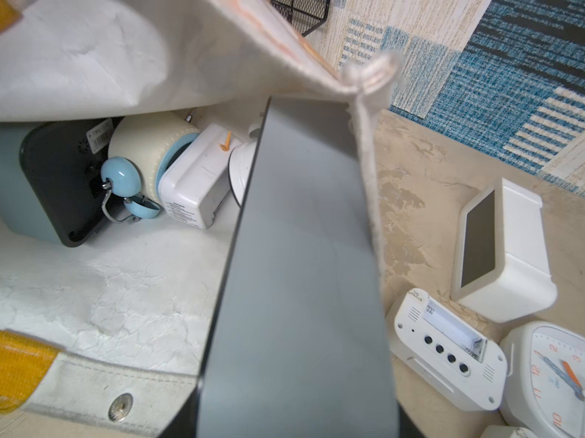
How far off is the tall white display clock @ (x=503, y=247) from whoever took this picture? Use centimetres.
22.1 centimetres.
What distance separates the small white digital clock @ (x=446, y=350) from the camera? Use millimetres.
203 millimetres.
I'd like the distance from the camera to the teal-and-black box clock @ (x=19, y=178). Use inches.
6.3 inches.
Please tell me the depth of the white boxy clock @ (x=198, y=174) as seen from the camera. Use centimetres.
22.9 centimetres.
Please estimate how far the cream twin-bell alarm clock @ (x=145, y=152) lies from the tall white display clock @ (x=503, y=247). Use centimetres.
32.8 centimetres.
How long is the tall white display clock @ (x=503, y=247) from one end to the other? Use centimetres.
14.0 centimetres.
